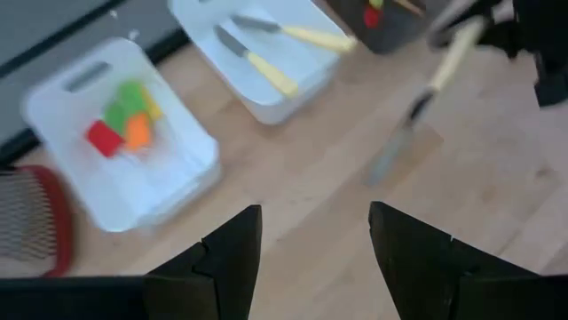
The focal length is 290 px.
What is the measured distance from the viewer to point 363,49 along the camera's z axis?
41.5cm

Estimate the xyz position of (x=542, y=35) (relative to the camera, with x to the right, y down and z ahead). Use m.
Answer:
(0.207, -0.103, 0.230)

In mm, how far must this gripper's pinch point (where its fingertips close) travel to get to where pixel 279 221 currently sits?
243

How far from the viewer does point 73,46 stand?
42.4 centimetres

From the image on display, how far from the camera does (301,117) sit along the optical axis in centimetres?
38.6

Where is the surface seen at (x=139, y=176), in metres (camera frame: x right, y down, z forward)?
(-0.183, 0.017, 0.358)

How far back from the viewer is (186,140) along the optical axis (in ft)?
1.221

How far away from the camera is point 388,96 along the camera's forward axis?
15.56 inches

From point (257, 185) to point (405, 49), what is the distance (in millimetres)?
288

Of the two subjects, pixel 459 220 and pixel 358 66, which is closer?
pixel 459 220

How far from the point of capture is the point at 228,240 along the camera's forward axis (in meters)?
0.075

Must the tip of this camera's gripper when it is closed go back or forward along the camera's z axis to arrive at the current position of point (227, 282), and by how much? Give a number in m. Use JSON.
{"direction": "back", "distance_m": 0.042}

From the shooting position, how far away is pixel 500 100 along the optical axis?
39.4 cm

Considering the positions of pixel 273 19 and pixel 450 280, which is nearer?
pixel 450 280

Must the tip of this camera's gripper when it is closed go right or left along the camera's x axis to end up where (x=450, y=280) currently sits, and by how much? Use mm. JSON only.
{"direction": "right", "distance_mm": 25}

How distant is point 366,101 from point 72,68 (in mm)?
359

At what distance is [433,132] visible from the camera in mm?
382

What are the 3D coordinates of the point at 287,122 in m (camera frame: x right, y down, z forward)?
(0.001, -0.054, 0.384)

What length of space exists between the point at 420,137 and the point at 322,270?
0.214 m

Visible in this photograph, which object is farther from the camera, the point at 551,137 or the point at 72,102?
the point at 551,137

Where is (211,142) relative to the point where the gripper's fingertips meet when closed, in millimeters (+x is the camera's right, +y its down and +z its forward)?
(-88, -40, 189)

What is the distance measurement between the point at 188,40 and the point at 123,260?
0.985 ft

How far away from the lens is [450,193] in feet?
1.183

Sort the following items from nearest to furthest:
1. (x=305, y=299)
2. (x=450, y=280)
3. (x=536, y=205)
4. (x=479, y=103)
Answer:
1. (x=450, y=280)
2. (x=305, y=299)
3. (x=536, y=205)
4. (x=479, y=103)

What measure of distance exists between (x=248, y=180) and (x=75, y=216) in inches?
8.43

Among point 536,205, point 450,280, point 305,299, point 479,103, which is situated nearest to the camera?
point 450,280

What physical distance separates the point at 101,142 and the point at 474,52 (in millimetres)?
528
